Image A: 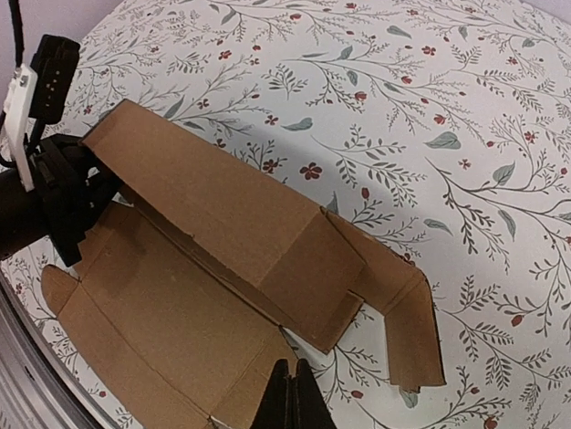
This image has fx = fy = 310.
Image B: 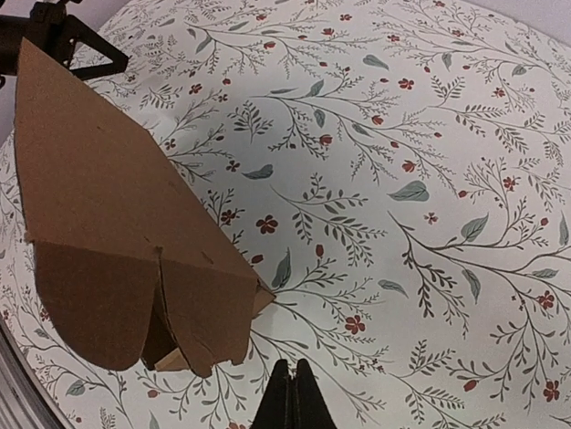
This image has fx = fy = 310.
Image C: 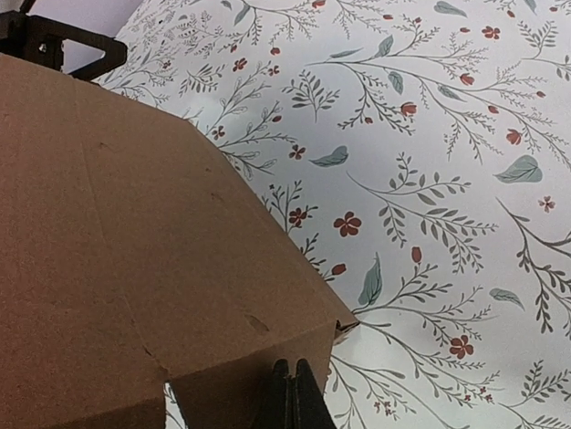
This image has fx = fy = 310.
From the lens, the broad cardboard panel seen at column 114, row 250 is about 7.4 cm away.
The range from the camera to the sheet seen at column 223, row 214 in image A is 14.8 cm.
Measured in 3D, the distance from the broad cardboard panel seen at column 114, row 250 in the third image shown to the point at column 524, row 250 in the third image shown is 20.1 cm.
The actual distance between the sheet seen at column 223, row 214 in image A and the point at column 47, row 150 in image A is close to 14.5 cm.
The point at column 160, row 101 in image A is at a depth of 32.4 cm.
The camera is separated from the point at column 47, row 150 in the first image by 17.1 cm.
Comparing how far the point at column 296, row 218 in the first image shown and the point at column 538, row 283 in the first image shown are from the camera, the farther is the point at column 538, row 283 in the first image shown.
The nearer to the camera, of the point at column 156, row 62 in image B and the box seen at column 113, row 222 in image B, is the box seen at column 113, row 222 in image B.
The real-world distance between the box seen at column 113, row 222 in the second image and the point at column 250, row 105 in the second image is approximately 24.4 cm.
